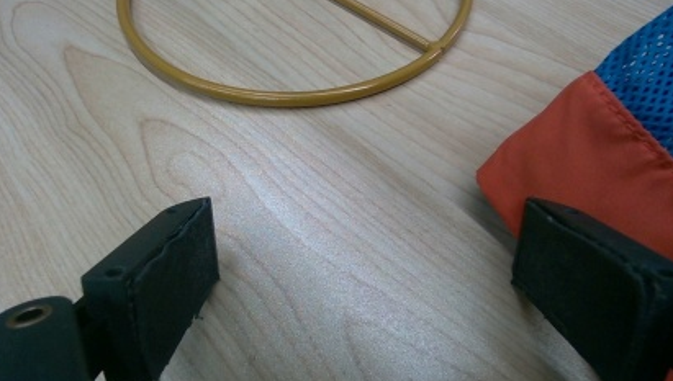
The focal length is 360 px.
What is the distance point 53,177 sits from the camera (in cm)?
11.4

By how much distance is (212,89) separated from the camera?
128mm

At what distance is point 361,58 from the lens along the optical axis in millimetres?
140

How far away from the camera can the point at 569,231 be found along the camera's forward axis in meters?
0.07

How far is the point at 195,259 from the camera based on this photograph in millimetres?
76

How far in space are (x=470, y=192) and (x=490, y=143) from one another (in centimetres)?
2.2

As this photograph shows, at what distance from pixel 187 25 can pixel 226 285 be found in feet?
0.38

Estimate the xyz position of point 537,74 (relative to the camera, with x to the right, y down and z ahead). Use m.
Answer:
(0.077, -0.045, 0.137)

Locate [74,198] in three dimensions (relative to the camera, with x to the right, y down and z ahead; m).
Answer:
(-0.082, 0.003, 0.110)

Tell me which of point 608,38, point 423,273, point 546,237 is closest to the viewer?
point 546,237

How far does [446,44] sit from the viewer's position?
0.457 feet

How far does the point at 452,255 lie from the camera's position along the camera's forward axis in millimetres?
101

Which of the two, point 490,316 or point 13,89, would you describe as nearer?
point 490,316

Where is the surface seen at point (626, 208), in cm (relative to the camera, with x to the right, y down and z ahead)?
(6.7, 0.4, 8.2)

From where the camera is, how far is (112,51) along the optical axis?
143 millimetres

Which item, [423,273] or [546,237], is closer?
[546,237]

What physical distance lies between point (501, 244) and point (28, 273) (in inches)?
5.30

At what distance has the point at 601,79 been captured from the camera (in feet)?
0.28

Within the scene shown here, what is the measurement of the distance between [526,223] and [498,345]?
3.3 cm

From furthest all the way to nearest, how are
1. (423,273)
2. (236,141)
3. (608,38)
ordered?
(608,38)
(236,141)
(423,273)

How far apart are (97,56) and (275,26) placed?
7.2 cm

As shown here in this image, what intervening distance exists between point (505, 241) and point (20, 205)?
147mm
